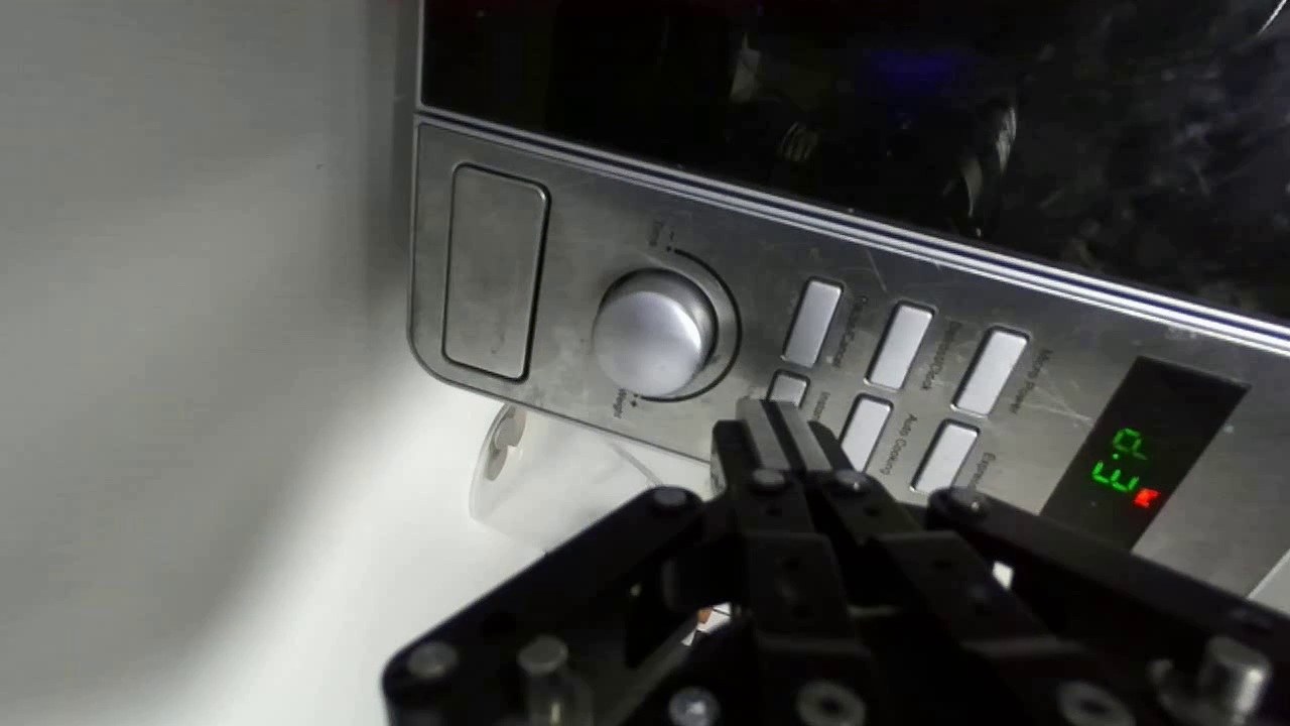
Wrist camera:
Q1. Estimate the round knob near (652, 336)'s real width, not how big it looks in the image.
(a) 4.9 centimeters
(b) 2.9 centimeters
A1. (b) 2.9 centimeters

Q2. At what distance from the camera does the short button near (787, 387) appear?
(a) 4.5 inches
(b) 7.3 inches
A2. (b) 7.3 inches

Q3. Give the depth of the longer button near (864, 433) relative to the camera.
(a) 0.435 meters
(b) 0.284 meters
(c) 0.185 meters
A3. (c) 0.185 meters

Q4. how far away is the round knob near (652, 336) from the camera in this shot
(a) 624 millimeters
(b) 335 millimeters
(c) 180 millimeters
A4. (c) 180 millimeters

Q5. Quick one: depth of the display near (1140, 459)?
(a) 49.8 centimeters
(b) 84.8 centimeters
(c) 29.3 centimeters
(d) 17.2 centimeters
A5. (d) 17.2 centimeters

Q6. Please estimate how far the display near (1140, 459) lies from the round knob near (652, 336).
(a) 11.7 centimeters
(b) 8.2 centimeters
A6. (a) 11.7 centimeters

